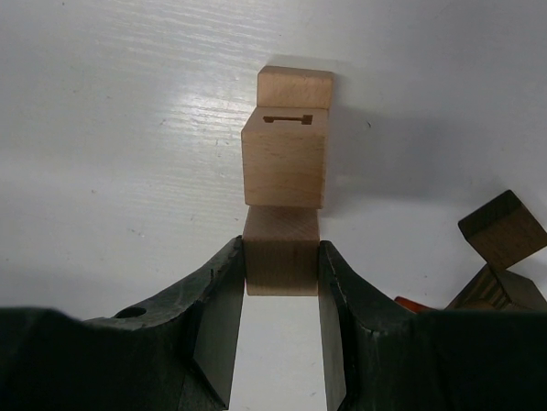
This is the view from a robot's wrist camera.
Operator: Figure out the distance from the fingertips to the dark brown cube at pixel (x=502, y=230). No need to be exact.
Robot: Around 0.11 m.
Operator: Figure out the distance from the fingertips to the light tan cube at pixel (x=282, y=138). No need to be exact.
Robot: Around 0.05 m.
